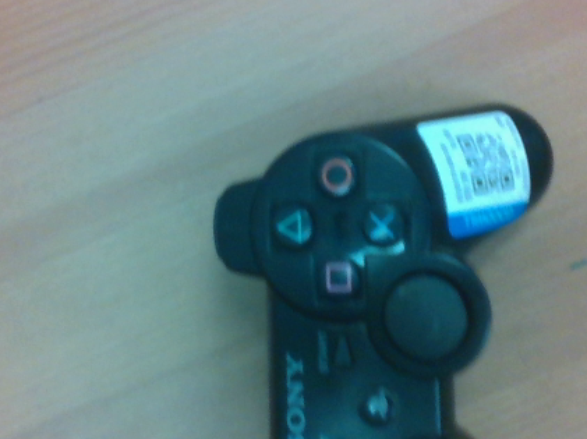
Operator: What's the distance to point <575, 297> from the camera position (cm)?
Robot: 23.4 centimeters
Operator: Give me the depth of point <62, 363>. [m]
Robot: 0.234 meters
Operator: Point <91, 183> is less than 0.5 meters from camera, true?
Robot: yes
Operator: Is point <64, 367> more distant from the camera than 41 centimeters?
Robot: no
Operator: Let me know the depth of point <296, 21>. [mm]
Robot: 242 millimeters
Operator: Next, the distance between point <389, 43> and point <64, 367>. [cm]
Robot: 12.8 centimeters
